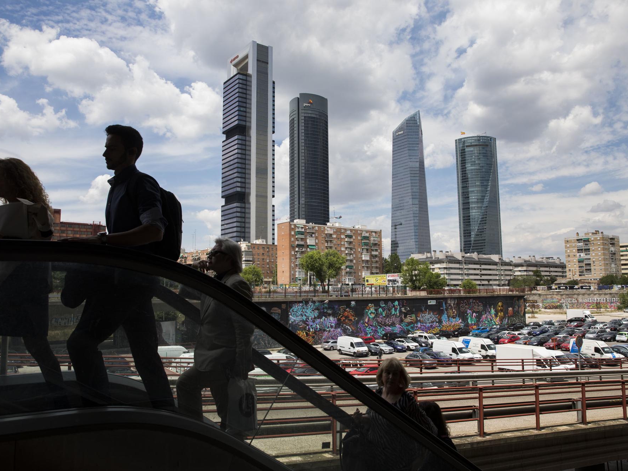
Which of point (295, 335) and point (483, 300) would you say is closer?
point (295, 335)

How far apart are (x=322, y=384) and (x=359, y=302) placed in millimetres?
46778

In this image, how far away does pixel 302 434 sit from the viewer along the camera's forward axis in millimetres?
2071

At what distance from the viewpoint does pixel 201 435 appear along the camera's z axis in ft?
6.06

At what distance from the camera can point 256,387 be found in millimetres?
2011

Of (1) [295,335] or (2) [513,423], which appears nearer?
(1) [295,335]

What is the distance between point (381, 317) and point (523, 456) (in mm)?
42547

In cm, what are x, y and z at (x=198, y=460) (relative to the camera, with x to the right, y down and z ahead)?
(-50, 97, 180)

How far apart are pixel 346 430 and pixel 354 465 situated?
19 centimetres

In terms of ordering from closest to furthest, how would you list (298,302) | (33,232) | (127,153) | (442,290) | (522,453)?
(33,232) < (127,153) < (522,453) < (298,302) < (442,290)

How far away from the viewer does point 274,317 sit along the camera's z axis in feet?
6.74

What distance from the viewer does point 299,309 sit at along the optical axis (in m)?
44.7

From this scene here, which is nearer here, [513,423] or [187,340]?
[187,340]

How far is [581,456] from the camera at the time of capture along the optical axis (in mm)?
7708

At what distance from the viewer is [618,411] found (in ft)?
30.6

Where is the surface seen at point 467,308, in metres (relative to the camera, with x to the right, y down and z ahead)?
(19.92, 9.54, 55.54)

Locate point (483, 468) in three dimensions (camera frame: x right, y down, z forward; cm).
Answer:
(266, 368, 676)

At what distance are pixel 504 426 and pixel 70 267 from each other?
8.14 m

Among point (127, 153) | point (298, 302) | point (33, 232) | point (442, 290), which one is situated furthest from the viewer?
point (442, 290)

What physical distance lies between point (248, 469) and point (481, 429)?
20.0ft

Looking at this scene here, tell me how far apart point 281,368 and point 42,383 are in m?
1.00

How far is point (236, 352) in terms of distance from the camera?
196 centimetres

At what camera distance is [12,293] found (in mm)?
1540
